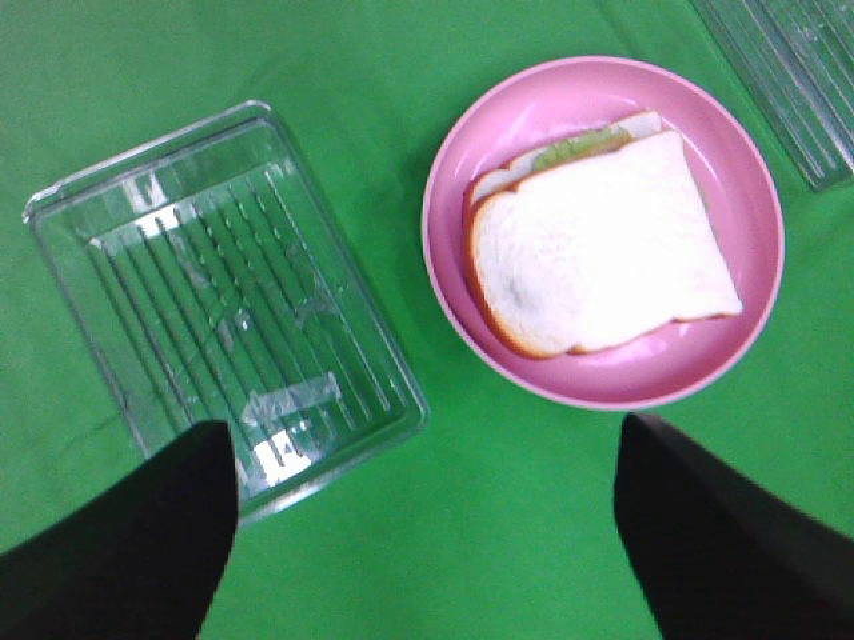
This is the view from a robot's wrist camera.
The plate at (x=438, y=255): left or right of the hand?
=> From what I can see, right.
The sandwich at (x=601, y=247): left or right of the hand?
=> From what I can see, right.
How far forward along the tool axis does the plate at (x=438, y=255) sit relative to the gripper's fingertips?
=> Approx. 25.5 cm.
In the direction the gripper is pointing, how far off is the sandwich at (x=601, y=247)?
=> 23.8 cm forward.
